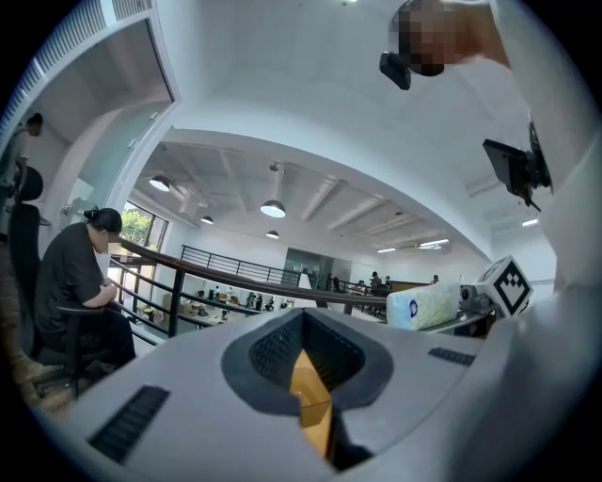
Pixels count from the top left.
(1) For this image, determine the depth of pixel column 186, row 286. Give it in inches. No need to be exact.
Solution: 188 inches
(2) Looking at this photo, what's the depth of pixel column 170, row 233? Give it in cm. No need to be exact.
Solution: 413 centimeters
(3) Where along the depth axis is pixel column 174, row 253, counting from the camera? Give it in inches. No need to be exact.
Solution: 173 inches
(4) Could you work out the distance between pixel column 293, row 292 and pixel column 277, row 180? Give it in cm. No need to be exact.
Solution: 329 centimeters
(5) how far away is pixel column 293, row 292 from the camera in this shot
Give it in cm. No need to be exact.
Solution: 87 centimeters
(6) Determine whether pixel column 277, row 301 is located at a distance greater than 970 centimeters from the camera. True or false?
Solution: false
